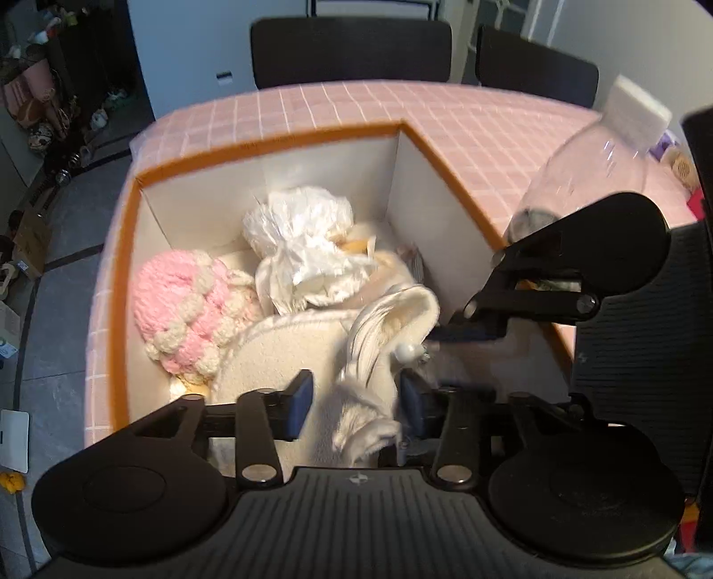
- nearer the camera, the pink checked cloth at (338, 111) or the point at (412, 197): the point at (412, 197)
- depth to the point at (502, 49): 56.6 cm
- range offset the point at (291, 201) behind the point at (622, 286): 14.5 cm
